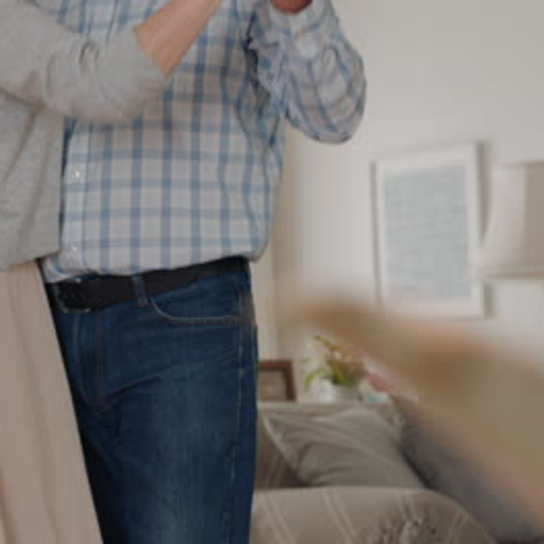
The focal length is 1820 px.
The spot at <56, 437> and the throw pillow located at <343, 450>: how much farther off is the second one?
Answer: around 1.71 m
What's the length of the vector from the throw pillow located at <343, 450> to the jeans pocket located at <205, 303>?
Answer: around 1.74 m
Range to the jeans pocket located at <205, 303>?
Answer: around 2.60 m
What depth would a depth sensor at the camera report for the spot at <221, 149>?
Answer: around 2.64 m
